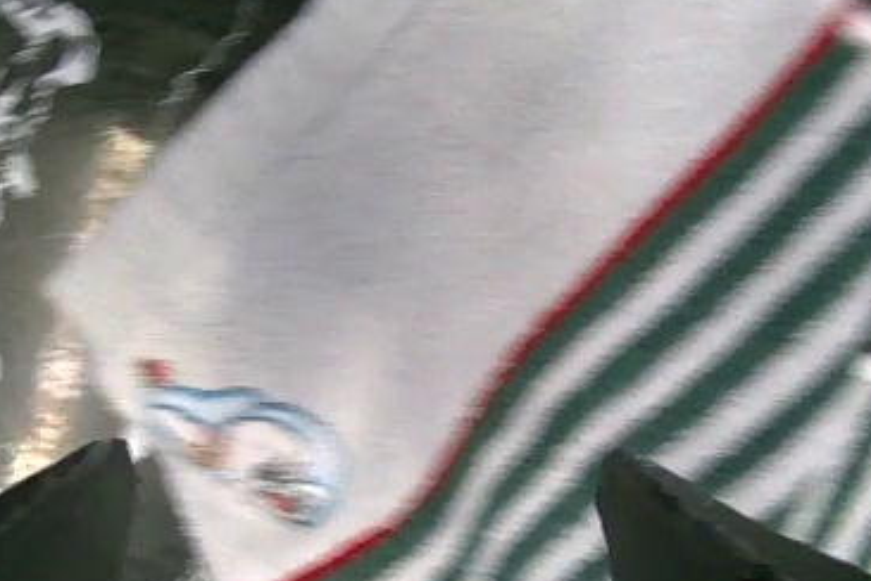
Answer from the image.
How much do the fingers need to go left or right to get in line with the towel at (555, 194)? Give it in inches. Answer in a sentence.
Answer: The arm's lateral step to align the jaws with the towel at (555, 194) is 1.7 inches right.
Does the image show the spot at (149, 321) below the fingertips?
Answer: No.
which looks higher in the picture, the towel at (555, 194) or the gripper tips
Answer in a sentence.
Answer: In the picture, the towel at (555, 194) appears higher than the gripper tips.
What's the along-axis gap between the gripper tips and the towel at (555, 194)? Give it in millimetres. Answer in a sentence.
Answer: The remaining forward travel before the fingers are even with the towel at (555, 194) is 90 millimetres.
